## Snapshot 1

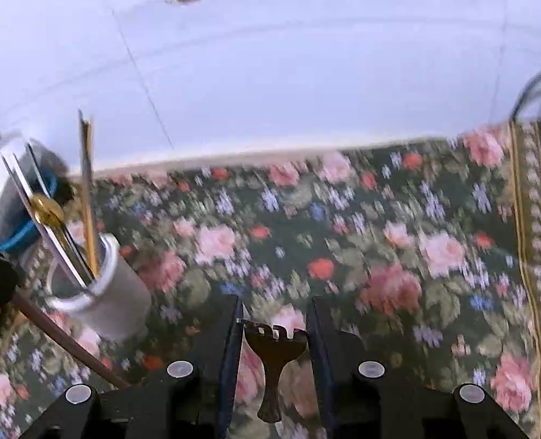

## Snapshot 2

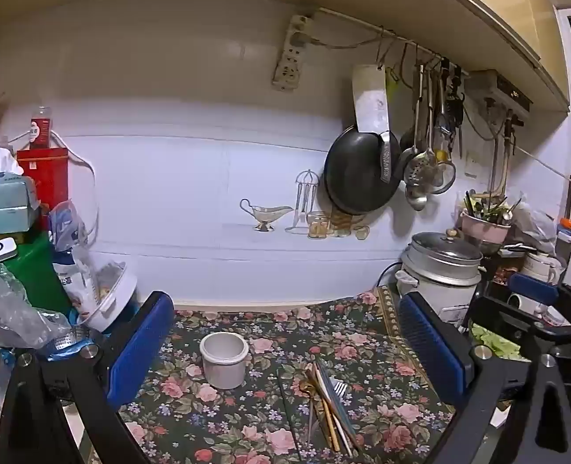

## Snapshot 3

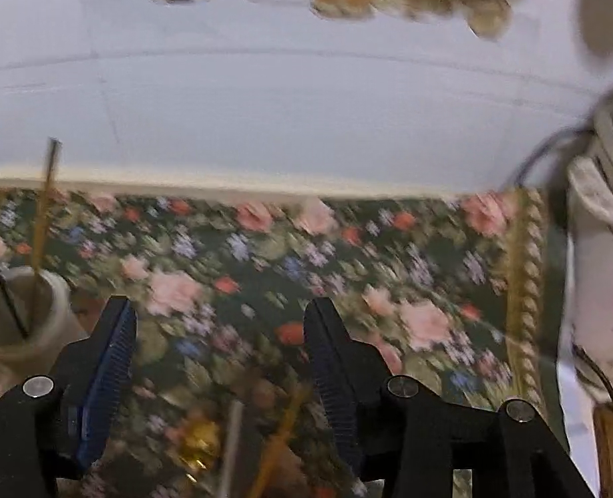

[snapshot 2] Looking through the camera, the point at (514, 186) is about 87cm away.
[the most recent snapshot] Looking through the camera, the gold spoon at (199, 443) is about 31cm away.
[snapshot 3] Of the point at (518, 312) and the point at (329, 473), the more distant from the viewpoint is the point at (518, 312).
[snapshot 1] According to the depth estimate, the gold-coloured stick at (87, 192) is 29cm from the camera.
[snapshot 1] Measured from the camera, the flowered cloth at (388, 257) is 34cm away.
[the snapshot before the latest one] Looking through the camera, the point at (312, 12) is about 49cm away.
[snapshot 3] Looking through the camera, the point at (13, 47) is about 32cm away.
